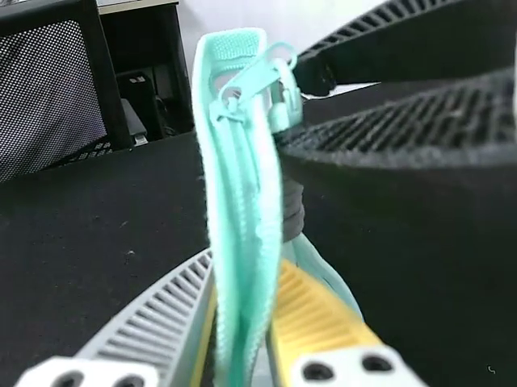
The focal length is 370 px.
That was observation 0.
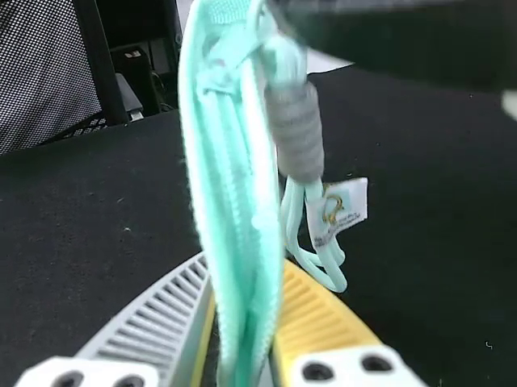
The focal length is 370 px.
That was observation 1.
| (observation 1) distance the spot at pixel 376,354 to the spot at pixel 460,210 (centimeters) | 29 |
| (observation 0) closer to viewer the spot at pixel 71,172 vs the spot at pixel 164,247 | spot at pixel 164,247 |
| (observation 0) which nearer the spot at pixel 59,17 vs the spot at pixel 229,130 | spot at pixel 229,130 |
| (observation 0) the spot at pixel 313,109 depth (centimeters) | 47 |
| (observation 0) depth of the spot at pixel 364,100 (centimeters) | 48 |
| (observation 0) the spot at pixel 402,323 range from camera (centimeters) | 26 |
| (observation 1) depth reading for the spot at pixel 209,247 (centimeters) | 9 |
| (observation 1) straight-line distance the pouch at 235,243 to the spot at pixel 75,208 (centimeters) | 29 |
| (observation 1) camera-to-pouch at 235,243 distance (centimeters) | 9 |
